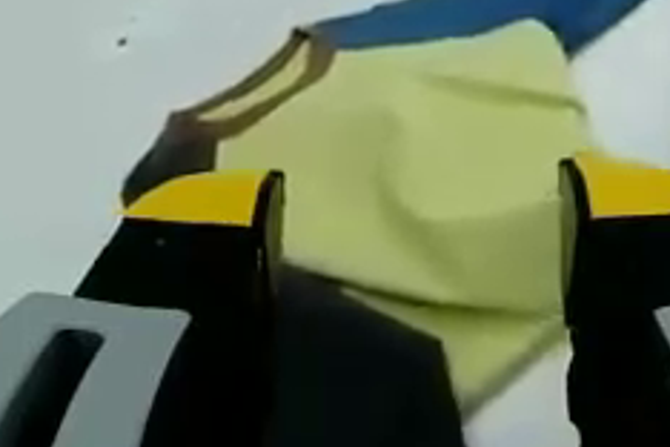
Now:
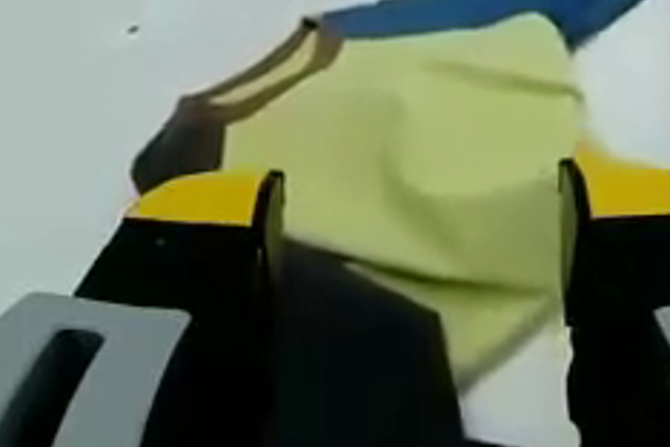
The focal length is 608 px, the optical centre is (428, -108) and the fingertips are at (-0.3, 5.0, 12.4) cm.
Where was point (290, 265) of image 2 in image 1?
[286, 287]
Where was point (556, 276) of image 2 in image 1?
[557, 284]
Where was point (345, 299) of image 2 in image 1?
[342, 324]
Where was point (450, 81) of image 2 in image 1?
[447, 95]
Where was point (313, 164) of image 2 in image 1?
[308, 181]
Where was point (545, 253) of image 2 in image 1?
[545, 270]
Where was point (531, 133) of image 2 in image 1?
[530, 148]
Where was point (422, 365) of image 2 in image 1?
[423, 393]
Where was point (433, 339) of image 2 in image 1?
[436, 365]
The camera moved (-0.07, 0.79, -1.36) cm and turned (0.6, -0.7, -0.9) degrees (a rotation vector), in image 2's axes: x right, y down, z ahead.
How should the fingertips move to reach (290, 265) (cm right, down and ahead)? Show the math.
In image 1: (286, 287)
Lens distortion: too large to triangulate
Depth by eye ≈ 25.0 cm
Right of the camera ≈ -6.7 cm
Down from the camera ≈ 18.1 cm
Offset = (right, down, depth) − fingertips = (-6.7, 18.1, 25.0) − (-0.3, 5.0, 12.4) = (-6.4, 13.1, 12.6) cm
Would closing now pinch that exact spot? no
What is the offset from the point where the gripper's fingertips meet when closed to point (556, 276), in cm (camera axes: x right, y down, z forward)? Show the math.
In image 1: (557, 284)
Lens distortion: too large to triangulate
Depth by eye ≈ 22.9 cm
Right of the camera ≈ 5.8 cm
Down from the camera ≈ 17.2 cm
Offset = (right, down, depth) − fingertips = (5.8, 17.2, 22.9) − (-0.3, 5.0, 12.4) = (6.1, 12.2, 10.5) cm
Would closing now pinch that exact spot? no
